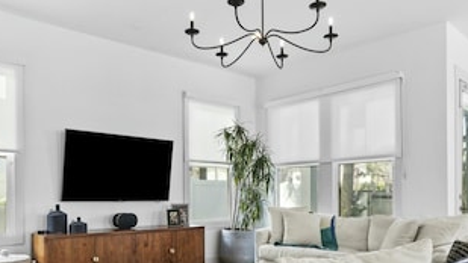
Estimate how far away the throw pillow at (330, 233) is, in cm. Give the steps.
Edges: (331, 215), (334, 251)
True size ≈ 40.4 cm
Size in pixels = √((334 − 331)² + (251 − 215)²) = 36 px
Focal length ≈ 430 px
Distance = focal length × true size / size in pixels = 430 × 40.4 / 36 = 482.6 cm
